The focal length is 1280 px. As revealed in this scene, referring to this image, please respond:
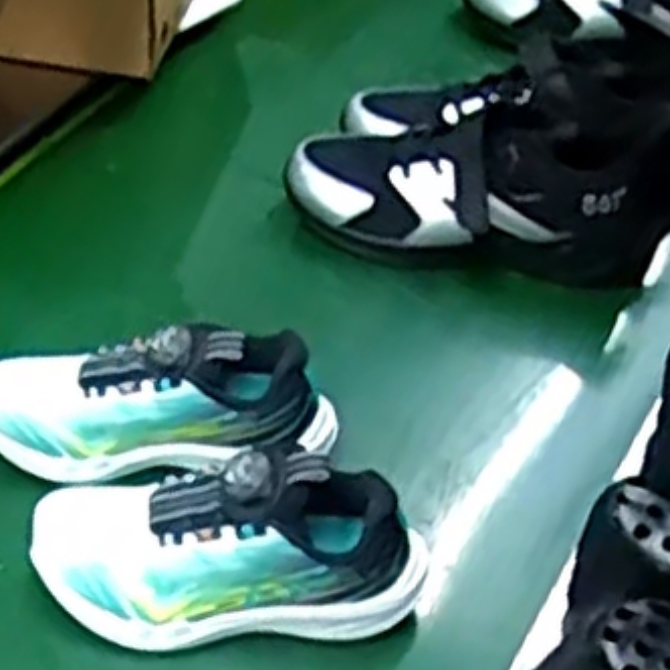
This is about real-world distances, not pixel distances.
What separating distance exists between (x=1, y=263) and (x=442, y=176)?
351 millimetres

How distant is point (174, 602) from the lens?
0.724 metres

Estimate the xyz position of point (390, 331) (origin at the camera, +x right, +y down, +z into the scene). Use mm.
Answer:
(43, -2, 1047)

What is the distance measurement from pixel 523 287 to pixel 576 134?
12.6 centimetres

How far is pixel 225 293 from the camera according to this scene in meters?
1.043

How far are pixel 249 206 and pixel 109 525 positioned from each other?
0.446 m

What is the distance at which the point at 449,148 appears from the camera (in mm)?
1008

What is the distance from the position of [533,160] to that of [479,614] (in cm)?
34.0

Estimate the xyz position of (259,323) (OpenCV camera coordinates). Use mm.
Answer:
(-62, -9, 1043)

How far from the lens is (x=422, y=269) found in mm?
1028

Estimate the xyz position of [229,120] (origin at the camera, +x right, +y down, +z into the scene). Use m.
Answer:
(-0.098, -0.196, 1.187)

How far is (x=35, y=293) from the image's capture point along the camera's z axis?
3.248 ft

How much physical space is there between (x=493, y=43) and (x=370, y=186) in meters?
0.332

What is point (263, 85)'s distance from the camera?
4.008 feet

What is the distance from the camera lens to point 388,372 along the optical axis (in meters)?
1.054

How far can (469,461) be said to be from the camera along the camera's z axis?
2.876 ft

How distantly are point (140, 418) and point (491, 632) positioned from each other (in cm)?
29.1

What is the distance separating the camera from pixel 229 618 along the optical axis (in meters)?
0.734
